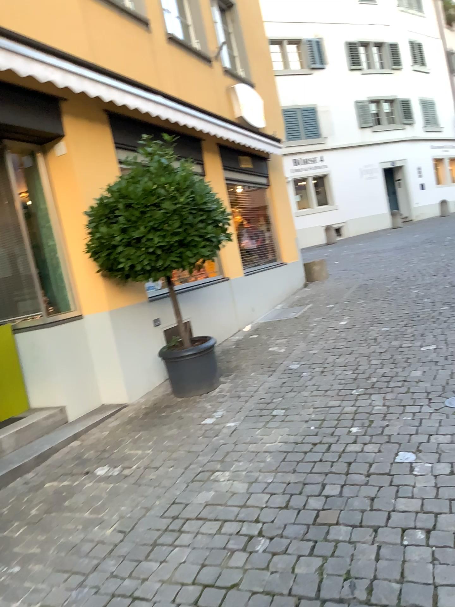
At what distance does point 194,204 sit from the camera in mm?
4305

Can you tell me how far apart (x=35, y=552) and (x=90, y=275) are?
8.71 feet

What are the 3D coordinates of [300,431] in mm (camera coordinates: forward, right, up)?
(3361, 495, -893)

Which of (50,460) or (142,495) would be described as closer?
(142,495)

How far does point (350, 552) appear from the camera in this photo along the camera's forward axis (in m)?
2.08

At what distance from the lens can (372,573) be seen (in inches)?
76.2

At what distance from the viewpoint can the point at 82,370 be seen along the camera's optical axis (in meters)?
4.68

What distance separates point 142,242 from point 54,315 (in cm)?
125

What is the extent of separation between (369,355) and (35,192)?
339 centimetres

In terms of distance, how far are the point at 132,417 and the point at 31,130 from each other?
2578 mm

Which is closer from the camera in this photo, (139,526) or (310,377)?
(139,526)

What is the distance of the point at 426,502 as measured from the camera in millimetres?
2281

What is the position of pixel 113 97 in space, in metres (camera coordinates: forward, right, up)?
(4.84, -1.08, 1.91)

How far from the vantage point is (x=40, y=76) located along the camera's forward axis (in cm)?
398

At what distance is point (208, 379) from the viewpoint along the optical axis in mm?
4699

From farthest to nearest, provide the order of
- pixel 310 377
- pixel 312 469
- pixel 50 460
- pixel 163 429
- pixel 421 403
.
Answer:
pixel 310 377, pixel 163 429, pixel 50 460, pixel 421 403, pixel 312 469

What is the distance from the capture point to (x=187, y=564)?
2.23 metres

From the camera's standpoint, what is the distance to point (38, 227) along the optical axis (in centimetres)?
459

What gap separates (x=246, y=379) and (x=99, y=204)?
2.08 metres

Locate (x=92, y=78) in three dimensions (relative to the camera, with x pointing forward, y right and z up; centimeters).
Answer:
(456, -121, 197)

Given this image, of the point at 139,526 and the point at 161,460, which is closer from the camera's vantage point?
the point at 139,526

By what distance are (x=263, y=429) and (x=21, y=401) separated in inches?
93.4

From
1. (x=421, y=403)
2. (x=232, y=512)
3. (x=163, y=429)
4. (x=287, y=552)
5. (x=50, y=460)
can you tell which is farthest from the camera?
(x=163, y=429)
